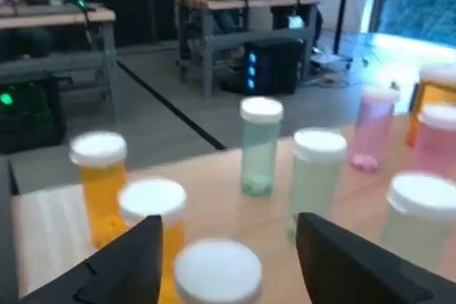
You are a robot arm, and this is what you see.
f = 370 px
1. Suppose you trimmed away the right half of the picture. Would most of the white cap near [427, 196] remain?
no
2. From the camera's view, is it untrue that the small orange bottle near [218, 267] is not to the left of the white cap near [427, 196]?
yes
